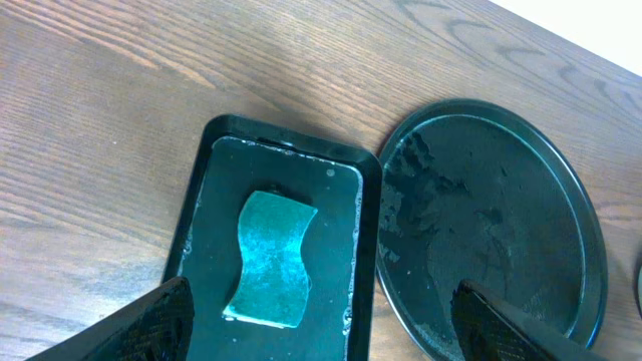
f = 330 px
the green sponge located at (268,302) left or right of hand	left
the round black tray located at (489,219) side relative to gripper (left/right)	right
remaining TCP advance to the round black tray (millimeters)	289
